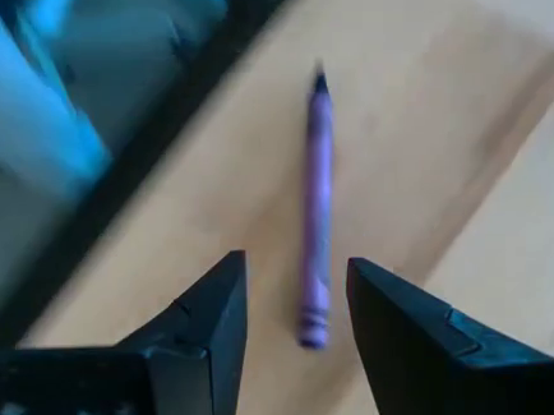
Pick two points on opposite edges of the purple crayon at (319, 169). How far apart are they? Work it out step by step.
Real span ≈ 9.5 cm
Opposite edges: (313, 348), (323, 72)
Span in pixels = √((323 - 313)² + (348 - 72)²) = 276 px
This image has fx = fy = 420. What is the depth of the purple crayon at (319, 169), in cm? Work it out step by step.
Depth = focal length × real span / span in pixels = 420 × 9.5 / 276 = 14.5 cm
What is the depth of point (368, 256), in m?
0.136
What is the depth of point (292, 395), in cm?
13.1
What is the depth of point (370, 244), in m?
0.137
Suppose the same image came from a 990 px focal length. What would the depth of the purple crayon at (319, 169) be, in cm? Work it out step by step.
Depth = focal length × real span / span in pixels = 990 × 9.5 / 276 = 34.1 cm
